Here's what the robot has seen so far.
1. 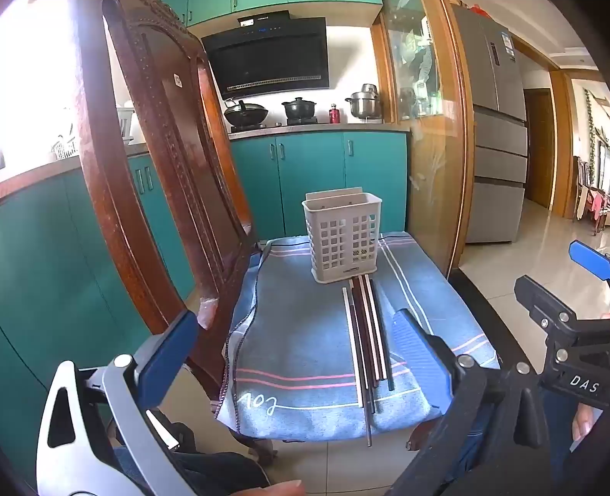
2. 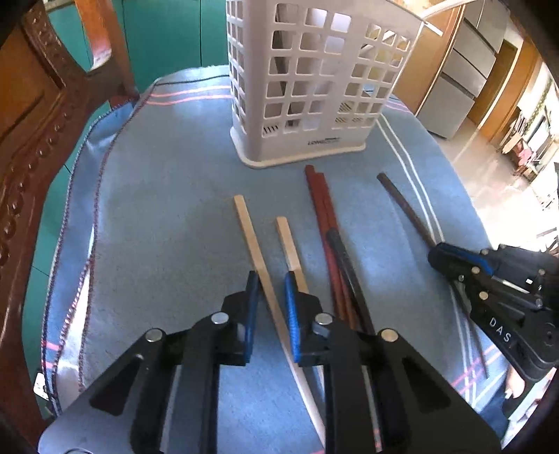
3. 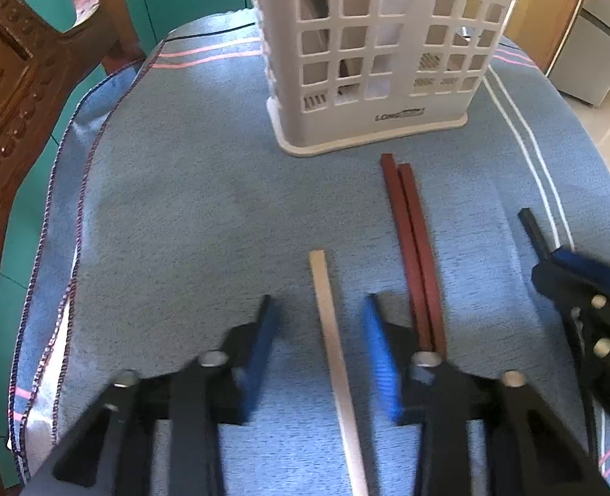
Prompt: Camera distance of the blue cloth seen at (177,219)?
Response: 14.2 cm

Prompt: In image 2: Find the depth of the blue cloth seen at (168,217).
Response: 13.5 cm

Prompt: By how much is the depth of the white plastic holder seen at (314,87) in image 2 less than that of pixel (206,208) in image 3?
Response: 2.5 cm

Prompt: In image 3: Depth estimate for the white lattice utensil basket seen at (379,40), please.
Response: 10.6 cm

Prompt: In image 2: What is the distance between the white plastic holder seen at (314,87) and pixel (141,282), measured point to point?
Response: 16.7 cm

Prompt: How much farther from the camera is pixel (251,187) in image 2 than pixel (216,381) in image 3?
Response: 8.7 cm

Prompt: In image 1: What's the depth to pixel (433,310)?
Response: 34.3 cm

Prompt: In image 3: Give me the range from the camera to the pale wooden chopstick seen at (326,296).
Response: 12.7 cm

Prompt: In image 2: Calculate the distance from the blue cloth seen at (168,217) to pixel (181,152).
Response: 6.5 cm

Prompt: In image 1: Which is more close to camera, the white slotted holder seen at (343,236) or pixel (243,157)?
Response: The white slotted holder seen at (343,236)

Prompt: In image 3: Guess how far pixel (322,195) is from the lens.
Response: 15.0 cm

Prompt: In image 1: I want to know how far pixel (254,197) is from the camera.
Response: 151.3 cm

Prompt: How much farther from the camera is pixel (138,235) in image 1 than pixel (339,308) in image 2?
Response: 4.0 cm

